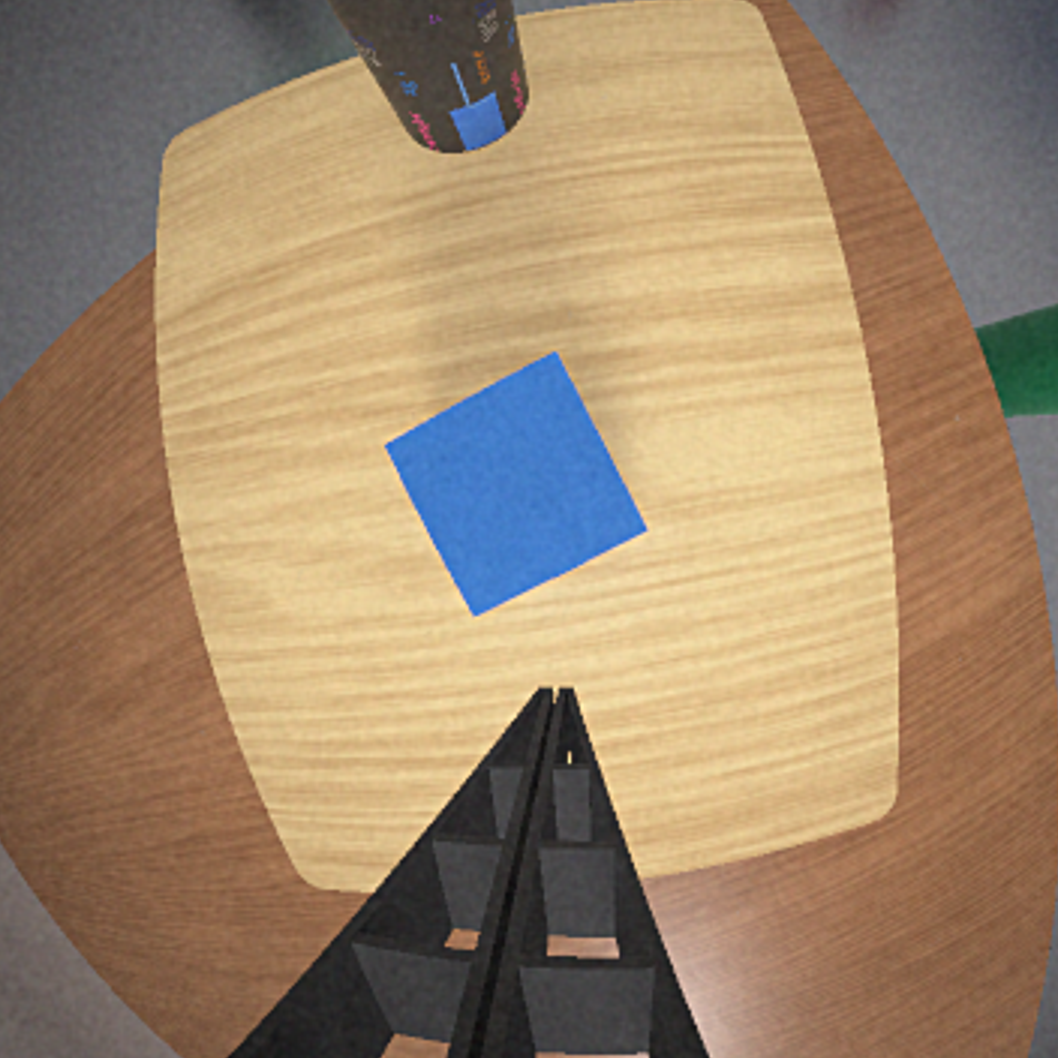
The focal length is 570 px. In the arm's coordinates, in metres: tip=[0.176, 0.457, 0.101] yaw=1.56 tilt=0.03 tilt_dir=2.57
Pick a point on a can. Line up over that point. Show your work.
Can: at (422, 13)
Where the gripper would land: (576, 586)
Error right in the image ≈ -0.036 m
Error up in the image ≈ 0.168 m
Image right, in the arm's axes = (cos(yaw), sin(yaw)) = (cos(1.56), sin(1.56)) = (0.011, 1.000)
Image up, in the arm's axes = (-sin(yaw), cos(yaw)) = (-1.000, 0.011)
Move = error right × image right + error up × image up = -0.036 × (0.011, 1.000) + 0.168 × (-1.000, 0.011) = (-0.168, -0.034) m
New position = tip + move = (0.176, 0.457) + (-0.168, -0.034) = (0.008, 0.423) m
Distance to move = √((-0.168)² + (-0.034)²) = 0.171 m
Already lined up (within 0.02 m)? 0.171 ≥ 0.02, so no
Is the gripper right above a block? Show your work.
Block: at (515, 485)
Where the gripper would land: (576, 586)
Error right in the image ≈ -0.012 m
Error up in the image ≈ 0.040 m
Image right, in the arm's axes = (cos(yaw), sin(yaw)) = (cos(1.56), sin(1.56)) = (0.011, 1.000)
Image up, in the arm's axes = (-sin(yaw), cos(yaw)) = (-1.000, 0.011)
Move = error right × image right + error up × image up = -0.012 × (0.011, 1.000) + 0.040 × (-1.000, 0.011) = (-0.040, -0.012) m
New position = tip + move = (0.176, 0.457) + (-0.040, -0.012) = (0.136, 0.445) m
Distance to move = √((-0.040)² + (-0.012)²) = 0.042 m
Lined up (within 0.02 m)? 0.042 ≥ 0.02, so no
